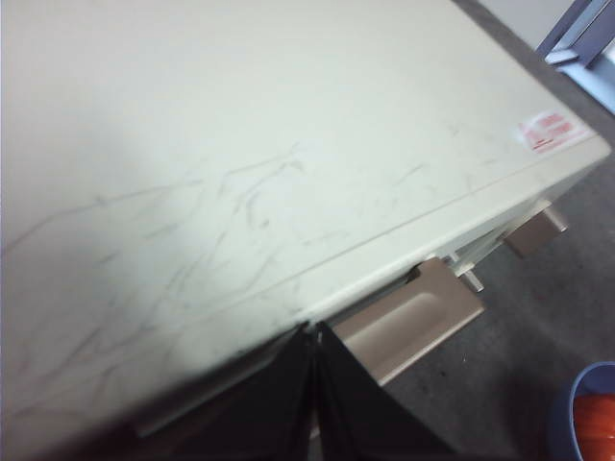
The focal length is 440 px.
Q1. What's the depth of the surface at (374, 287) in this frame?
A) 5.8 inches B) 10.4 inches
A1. A

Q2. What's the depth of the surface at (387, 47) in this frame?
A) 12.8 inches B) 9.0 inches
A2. B

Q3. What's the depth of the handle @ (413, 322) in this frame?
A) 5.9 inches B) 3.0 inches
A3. A

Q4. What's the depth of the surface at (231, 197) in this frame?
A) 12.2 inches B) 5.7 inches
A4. B

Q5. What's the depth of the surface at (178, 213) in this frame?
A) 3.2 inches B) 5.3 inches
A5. B

